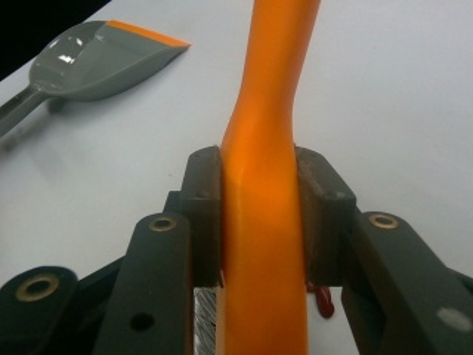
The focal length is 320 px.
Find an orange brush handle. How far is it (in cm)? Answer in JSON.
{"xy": [262, 301], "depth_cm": 7.7}
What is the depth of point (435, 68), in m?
0.244
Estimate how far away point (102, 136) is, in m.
0.322
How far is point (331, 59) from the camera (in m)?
0.284
